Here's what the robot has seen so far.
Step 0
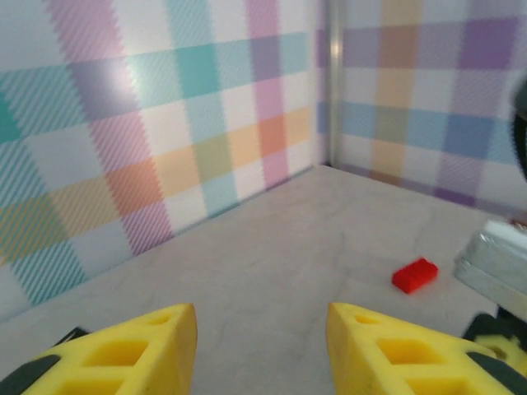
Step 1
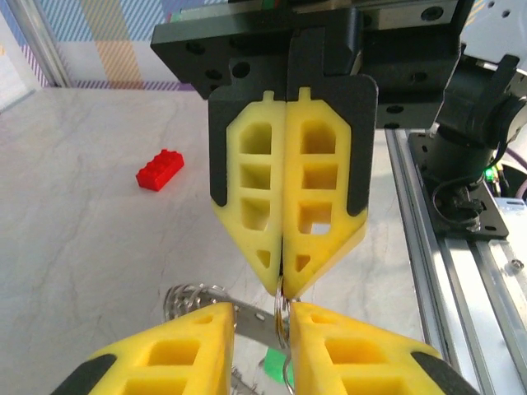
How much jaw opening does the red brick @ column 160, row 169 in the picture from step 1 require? 3.7 cm
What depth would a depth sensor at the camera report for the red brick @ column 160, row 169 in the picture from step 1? 41.9 cm
